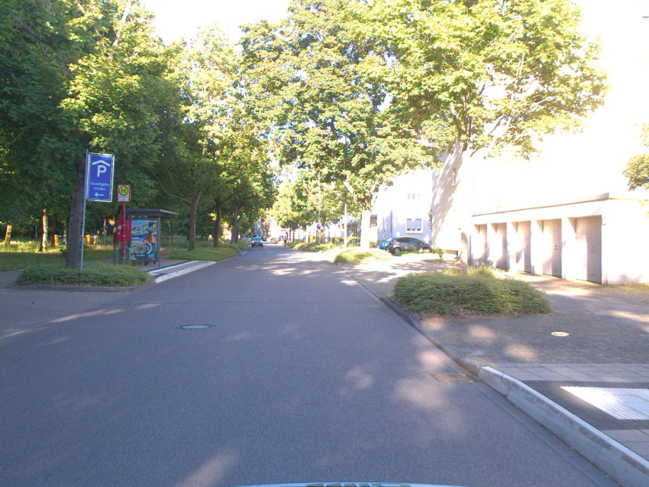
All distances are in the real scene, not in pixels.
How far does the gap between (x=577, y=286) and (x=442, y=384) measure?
1241 centimetres

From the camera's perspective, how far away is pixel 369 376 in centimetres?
793

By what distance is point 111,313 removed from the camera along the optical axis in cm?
1431

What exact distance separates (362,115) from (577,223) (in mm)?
17513

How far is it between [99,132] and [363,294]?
28.9 ft

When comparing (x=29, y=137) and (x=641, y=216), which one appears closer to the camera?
(x=641, y=216)

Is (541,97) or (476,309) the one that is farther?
(541,97)

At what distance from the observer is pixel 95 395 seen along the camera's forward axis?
6.94 m

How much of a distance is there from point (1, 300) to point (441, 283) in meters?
10.5

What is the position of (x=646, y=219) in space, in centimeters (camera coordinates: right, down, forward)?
(904, -64, 1838)

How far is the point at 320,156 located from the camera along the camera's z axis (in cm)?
4036

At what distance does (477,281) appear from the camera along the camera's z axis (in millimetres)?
13276

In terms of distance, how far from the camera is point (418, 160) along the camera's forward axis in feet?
112

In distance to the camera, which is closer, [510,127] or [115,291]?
[510,127]

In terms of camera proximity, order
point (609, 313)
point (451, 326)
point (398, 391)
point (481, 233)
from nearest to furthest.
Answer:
point (398, 391) → point (451, 326) → point (609, 313) → point (481, 233)

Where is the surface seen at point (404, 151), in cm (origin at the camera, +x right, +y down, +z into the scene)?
(416, -453, 3396)

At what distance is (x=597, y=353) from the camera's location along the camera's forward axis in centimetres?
906

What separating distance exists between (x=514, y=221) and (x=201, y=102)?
2110cm

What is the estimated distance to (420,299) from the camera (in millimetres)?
13319

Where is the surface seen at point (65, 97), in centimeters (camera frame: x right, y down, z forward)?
(-757, -406, 1911)

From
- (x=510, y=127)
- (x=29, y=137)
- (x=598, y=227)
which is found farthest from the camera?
(x=29, y=137)

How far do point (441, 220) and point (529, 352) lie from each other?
39.0 meters

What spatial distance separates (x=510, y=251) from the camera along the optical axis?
1061 inches
